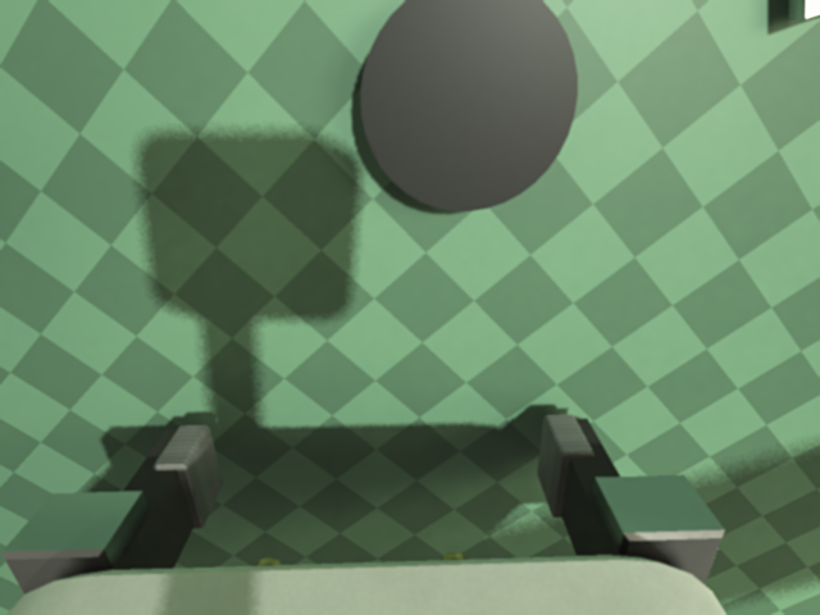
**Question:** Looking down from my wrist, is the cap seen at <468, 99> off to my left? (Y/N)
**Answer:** N.

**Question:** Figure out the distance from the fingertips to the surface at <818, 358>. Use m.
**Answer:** 0.130 m.

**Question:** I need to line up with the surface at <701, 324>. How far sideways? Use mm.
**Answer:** 91 mm to the right.

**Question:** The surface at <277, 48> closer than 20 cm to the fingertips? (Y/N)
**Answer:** Y.

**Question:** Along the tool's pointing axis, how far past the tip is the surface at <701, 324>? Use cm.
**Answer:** 0.7 cm.

